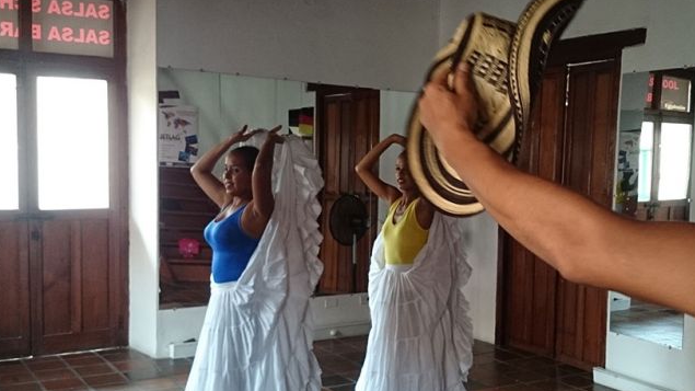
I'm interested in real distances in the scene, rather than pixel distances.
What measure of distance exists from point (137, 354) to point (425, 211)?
3209mm

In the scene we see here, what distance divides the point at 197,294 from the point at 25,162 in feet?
5.53

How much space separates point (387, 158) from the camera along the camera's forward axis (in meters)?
7.45

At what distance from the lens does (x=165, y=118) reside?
6.23m

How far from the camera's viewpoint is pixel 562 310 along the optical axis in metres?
6.23

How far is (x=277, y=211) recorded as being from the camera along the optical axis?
11.9 feet

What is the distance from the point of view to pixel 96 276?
6.53 m

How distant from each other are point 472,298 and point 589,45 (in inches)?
99.0

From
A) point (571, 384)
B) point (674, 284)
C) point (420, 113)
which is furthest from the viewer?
point (571, 384)

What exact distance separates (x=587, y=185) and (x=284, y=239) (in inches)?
124

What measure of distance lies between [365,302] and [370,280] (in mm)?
2876

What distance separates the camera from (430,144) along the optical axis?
1.28 meters

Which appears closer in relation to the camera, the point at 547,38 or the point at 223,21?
the point at 547,38

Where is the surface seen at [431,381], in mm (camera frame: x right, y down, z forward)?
(476, 1050, 4314)

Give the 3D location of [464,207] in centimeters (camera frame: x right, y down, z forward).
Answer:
(19, 2, 127)

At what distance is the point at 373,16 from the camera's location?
23.5ft

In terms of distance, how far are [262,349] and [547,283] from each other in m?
3.43

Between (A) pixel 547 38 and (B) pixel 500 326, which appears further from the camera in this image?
(B) pixel 500 326

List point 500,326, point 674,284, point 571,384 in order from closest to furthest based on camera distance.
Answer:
1. point 674,284
2. point 571,384
3. point 500,326

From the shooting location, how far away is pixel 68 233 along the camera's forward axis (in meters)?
6.39

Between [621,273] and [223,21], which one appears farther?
[223,21]

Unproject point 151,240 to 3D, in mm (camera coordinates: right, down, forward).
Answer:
(-1548, 358, 6204)

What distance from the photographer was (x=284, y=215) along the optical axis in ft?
11.9
